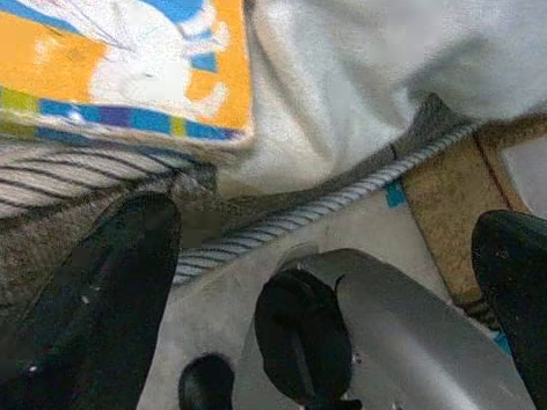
Operator: please estimate depth for the spot at pixel (308, 304)
I need it in cm. No need to be exact. Reply in plain English.
Robot: Looks like 29 centimeters.
Operator: Which one is closer to the lens, the spot at pixel (99, 316) or the spot at pixel (398, 365), in this image? Reply in plain English.
Robot: That would be the spot at pixel (99, 316).
Operator: Quick one: depth of the spot at pixel (411, 320), in cm? No need to be exact. Reply in plain English.
Robot: Looks like 25 centimeters.
Operator: The spot at pixel (165, 294) — depth, in cm? No need to be exact. Reply in plain English.
Robot: The spot at pixel (165, 294) sits about 10 centimeters away.
